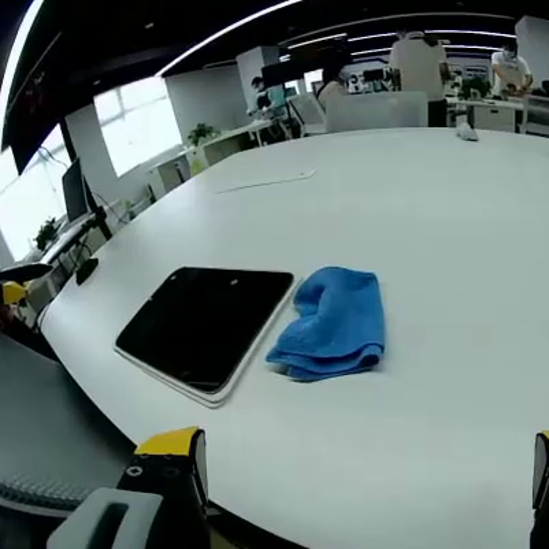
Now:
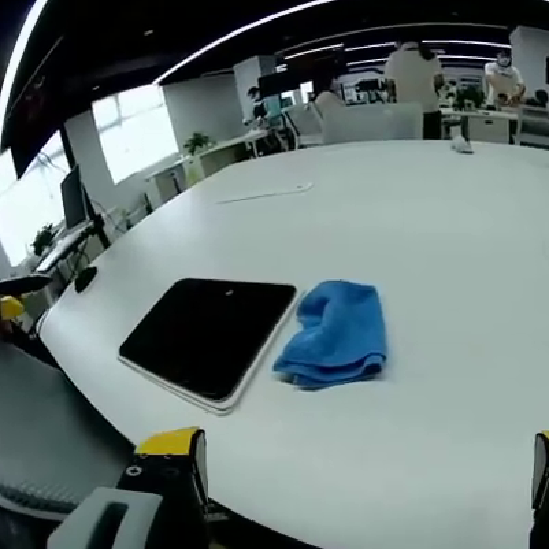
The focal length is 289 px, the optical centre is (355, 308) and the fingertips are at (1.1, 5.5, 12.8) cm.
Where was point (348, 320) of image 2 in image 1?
[346, 308]
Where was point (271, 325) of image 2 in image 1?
[267, 314]
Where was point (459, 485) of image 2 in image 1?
[457, 485]
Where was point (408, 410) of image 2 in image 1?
[407, 404]
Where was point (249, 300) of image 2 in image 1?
[246, 288]
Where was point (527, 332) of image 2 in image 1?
[533, 322]
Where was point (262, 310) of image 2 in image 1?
[258, 298]
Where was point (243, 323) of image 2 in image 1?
[238, 312]
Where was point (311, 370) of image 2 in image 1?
[306, 361]
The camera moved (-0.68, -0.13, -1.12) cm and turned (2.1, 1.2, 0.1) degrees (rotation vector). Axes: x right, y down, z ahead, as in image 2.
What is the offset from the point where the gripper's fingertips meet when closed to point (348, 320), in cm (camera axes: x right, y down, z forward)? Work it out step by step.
Same point in image 1: (346, 308)
Lens distortion: small
Corrected for the turn = (346, 308) rotated by (-2.1, -1.2, -0.1) degrees = (340, 319)
Parallax in x = 340 − 348 = -8 px, too small to triangulate
Depth by eye ≈ 25.6 cm
Right of the camera = (x − centre x) × depth ÷ focal length = (348 − 355) × 25.6 ÷ 289 = -0.6 cm
Down from the camera = (y − centre y) × depth ÷ focal length = (320 − 308) × 25.6 ÷ 289 = 1.1 cm
From the fingertips = (right, down, depth) − fingertips = (-0.6, 1.1, 25.6) − (1.1, 5.5, 12.8) = (-1.7, -4.4, 12.8) cm
Between the fingers? no
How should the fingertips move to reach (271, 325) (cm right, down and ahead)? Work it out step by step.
Same point in image 1: (267, 314)
Lens distortion: small
Corrected for the turn = (267, 314) rotated by (-2.1, -1.2, -0.1) degrees = (260, 325)
Parallax in x = 260 − 271 = -11 px
Pixels from centre = 260 − 355 = -95 px
Depth = (focal length × move right − pixels from centre × move ahead) ÷ parallax = (289 × (-0.68) − (-95) × (-1.12)) ÷ (-11) = (-196.52 − 106.4) ÷ (-11) = -302.92 ÷ (-11) = 27.5 cm
Right of the camera ≈ -8.2 cm
Down from the camera ≈ 1.7 cm
From the fingertips = (right, down, depth) − fingertips = (-8.2, 1.7, 27.5) − (1.1, 5.5, 12.8) = (-9.3, -3.8, 14.7) cm
Between the fingers? no
